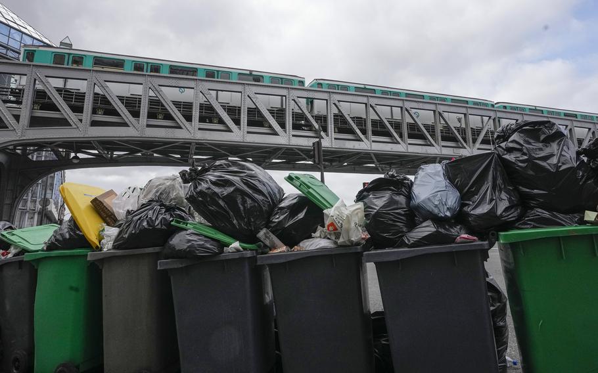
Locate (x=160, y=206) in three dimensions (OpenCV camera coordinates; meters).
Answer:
(-1.13, 0.16, 2.61)

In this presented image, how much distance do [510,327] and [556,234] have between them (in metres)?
2.25

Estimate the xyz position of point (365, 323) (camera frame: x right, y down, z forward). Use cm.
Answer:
(44, 91, 213)

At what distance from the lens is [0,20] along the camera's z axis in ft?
105

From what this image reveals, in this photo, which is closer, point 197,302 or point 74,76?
point 197,302

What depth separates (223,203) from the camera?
2346 mm

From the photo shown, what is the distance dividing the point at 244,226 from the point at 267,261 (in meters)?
0.37

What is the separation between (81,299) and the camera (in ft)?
8.52

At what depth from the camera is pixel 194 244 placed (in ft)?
7.03

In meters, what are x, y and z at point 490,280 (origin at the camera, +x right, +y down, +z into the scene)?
(1.53, 0.75, 2.55)

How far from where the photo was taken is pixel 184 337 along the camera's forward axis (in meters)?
2.15

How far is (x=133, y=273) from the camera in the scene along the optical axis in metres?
2.44

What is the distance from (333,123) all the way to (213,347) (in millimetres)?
14462

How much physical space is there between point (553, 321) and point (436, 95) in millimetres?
20871

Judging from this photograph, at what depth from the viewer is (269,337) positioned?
257cm

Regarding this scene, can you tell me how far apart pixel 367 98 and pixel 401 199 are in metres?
14.7

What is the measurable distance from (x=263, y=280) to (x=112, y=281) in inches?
45.1

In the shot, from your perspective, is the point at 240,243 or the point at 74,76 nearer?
the point at 240,243

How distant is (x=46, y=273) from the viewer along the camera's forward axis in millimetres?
2643

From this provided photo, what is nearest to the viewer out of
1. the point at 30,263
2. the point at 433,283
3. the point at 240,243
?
the point at 433,283

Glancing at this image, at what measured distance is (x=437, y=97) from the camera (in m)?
20.3

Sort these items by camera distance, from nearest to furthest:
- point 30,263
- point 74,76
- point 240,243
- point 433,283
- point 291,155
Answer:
1. point 433,283
2. point 240,243
3. point 30,263
4. point 74,76
5. point 291,155

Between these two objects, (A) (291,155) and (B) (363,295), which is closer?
(B) (363,295)
